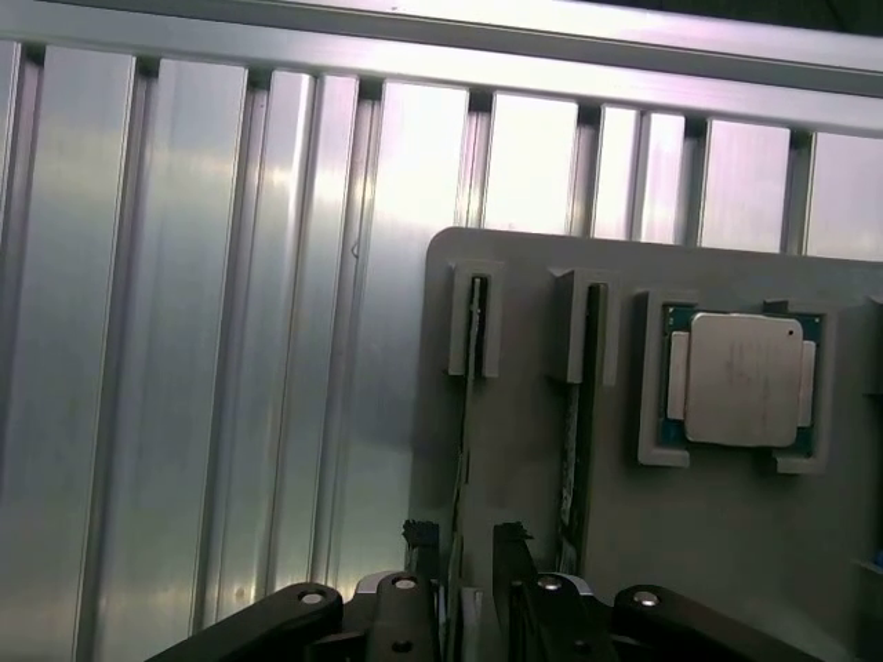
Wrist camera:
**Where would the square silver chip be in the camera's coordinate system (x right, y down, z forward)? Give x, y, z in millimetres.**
(100, 14, 176)

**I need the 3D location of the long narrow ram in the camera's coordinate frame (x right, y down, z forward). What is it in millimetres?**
(11, -1, 166)

